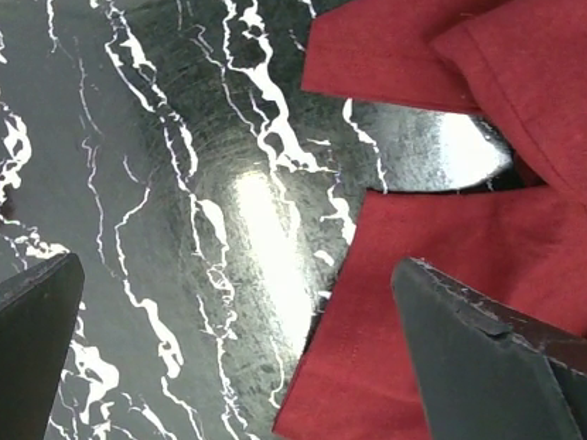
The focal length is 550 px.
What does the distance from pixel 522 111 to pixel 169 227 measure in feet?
0.622

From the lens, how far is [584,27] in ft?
0.733

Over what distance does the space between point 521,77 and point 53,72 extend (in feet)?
0.779

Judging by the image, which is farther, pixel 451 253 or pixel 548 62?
pixel 451 253

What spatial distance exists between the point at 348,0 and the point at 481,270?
14.6 cm

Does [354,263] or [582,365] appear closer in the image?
[582,365]

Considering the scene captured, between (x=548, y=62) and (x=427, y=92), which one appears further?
(x=427, y=92)

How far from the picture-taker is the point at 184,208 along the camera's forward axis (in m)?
0.308

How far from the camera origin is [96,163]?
0.307 meters

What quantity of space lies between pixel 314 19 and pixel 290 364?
0.192 meters

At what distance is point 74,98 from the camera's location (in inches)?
11.73

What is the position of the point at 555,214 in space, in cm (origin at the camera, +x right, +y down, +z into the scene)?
(11.6, -0.3, 25.7)

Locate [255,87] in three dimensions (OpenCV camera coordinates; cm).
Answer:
(-2.0, -7.0, 28.6)

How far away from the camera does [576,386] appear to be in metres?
0.074

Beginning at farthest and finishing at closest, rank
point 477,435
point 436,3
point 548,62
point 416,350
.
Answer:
point 436,3, point 548,62, point 416,350, point 477,435

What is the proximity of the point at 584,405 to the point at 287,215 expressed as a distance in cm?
23.5

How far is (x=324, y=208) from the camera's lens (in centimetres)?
29.9

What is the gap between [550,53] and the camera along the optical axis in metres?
0.225

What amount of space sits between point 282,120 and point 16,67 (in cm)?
15.5

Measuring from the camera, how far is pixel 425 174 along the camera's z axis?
0.289m

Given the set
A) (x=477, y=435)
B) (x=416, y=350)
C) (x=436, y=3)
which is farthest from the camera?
(x=436, y=3)

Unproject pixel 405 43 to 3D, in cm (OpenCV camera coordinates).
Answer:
(5.3, -8.4, 26.4)

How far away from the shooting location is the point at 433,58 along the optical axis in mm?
263
